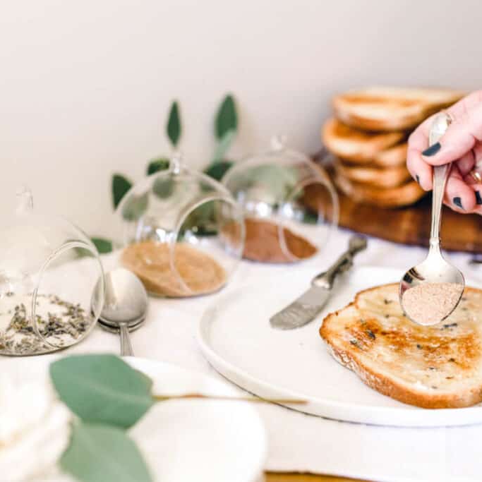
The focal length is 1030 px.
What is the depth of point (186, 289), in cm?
76.6
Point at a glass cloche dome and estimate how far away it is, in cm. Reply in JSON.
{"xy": [28, 283], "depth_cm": 66.2}
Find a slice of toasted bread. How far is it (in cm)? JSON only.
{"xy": [420, 348], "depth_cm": 65.0}
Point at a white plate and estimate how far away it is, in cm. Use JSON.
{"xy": [342, 389], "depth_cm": 63.4}
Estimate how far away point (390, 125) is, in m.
0.94
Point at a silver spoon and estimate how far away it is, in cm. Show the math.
Pixel: (434, 267)
Edges: (428, 324), (442, 112)
Size in the image = √((442 - 428)² + (324 - 112)²) = 212 px
True size ≈ 14.3 cm
Distance = focal length × true size / size in the image = 1030 × 14.3 / 212 = 69.5 cm
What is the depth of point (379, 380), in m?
0.62
